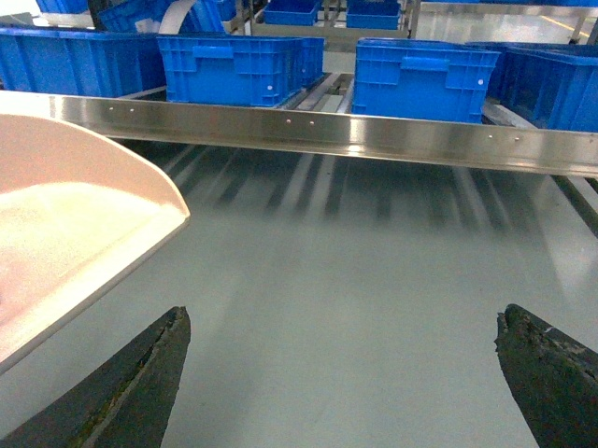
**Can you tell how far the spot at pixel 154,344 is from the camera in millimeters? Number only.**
81

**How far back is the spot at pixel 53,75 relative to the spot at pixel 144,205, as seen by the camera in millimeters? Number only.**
682

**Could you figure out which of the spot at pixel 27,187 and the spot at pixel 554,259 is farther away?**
spot at pixel 554,259

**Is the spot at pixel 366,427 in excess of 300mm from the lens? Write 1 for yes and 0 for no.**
1

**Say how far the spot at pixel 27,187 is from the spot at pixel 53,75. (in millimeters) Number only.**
893

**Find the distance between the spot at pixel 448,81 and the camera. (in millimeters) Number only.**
866

